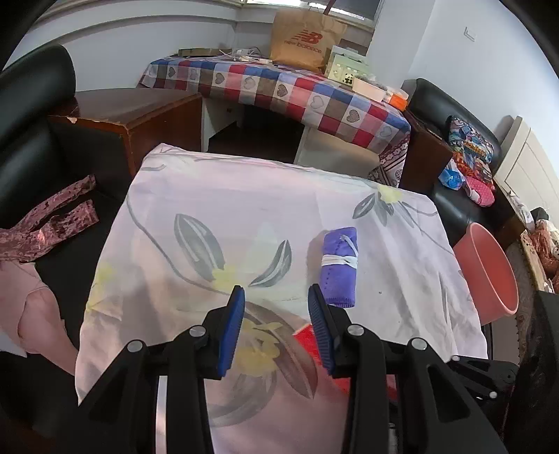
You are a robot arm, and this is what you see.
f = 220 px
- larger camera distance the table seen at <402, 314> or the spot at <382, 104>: the spot at <382, 104>
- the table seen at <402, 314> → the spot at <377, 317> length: 38 millimetres
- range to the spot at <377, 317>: 203 millimetres
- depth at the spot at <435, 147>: 622 millimetres
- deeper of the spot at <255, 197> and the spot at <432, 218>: the spot at <432, 218>
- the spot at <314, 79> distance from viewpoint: 728 millimetres
